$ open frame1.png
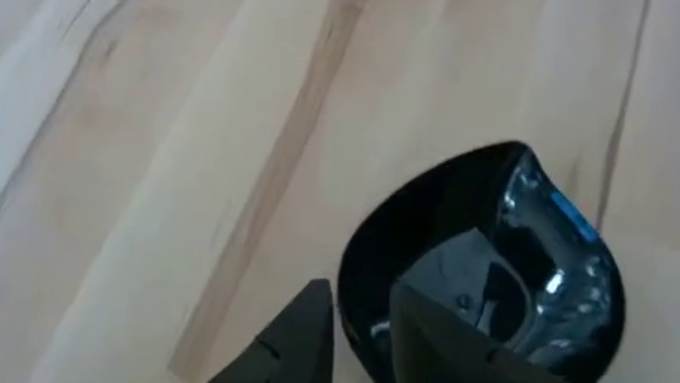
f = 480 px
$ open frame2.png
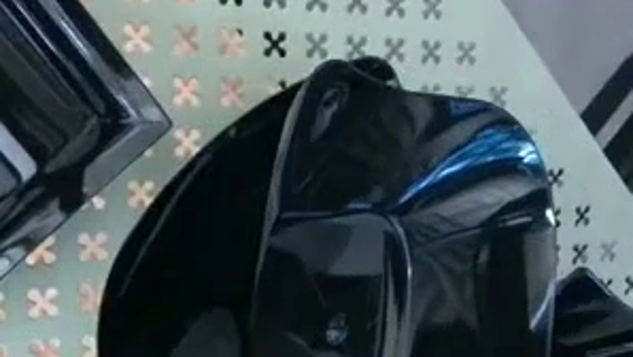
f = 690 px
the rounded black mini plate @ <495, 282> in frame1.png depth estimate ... 15.2 cm.
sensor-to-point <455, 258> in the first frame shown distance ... 15.6 cm.
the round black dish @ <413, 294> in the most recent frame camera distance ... 13.0 cm.
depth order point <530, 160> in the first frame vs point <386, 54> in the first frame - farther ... Point <386, 54> in the first frame.
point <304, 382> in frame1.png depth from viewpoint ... 6.2 cm.
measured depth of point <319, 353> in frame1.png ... 7.1 cm.
